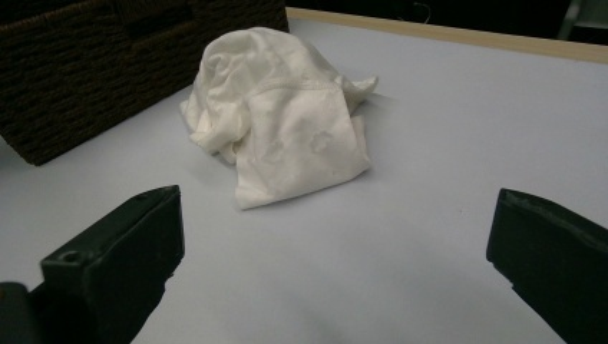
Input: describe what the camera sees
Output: A white cloth lies on a pale tabletop next to a dark brown woven basket, with two dark gripper fingers at the left and right edges.
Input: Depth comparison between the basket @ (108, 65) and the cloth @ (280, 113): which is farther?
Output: the basket
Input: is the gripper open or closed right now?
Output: It's open, with its two fingers spread wide apart.
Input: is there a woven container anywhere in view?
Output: Yes, a dark brown woven basket is partly visible at the top left.
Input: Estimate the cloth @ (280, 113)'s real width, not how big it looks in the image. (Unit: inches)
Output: 6.8 in
